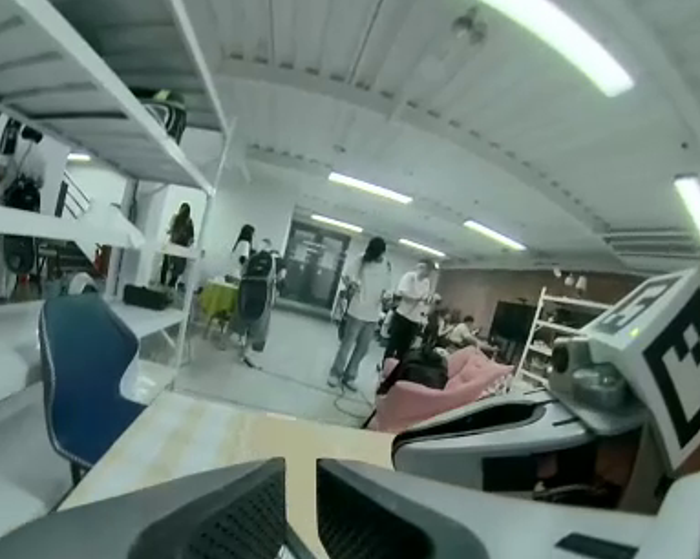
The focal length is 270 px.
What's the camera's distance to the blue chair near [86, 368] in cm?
Close to 55 centimeters.
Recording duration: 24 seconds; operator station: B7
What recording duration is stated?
The stated recording duration is 24 seconds.
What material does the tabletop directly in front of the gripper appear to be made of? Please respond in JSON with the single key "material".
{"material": "wood"}
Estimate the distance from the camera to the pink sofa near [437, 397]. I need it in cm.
It's roughly 149 centimeters from the lens.
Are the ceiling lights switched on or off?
The ceiling lights are switched on.
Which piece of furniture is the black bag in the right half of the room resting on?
The black bag is resting on the pink sofa.
